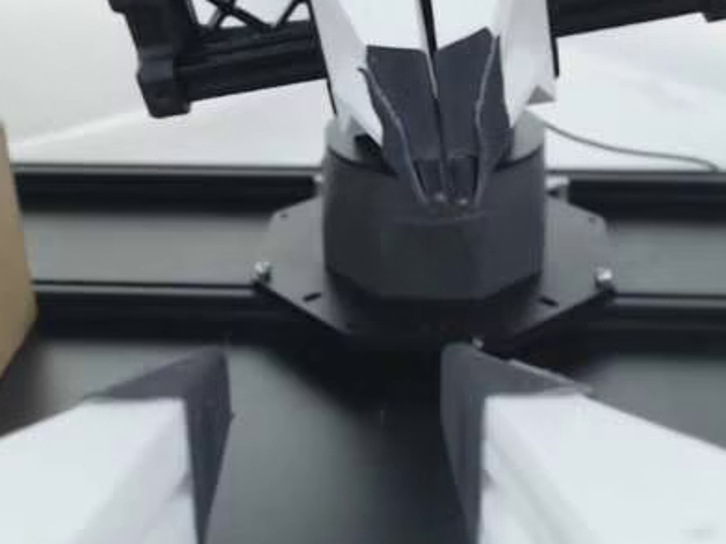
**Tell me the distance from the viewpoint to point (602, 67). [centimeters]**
The depth is 93.5 cm.

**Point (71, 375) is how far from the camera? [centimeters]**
Looks like 62.1 cm.

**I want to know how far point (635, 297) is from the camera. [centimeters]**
Close to 64.1 cm.

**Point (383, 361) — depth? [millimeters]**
Depth: 623 mm.

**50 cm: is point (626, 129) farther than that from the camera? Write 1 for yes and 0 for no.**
1

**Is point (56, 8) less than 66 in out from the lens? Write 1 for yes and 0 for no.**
1

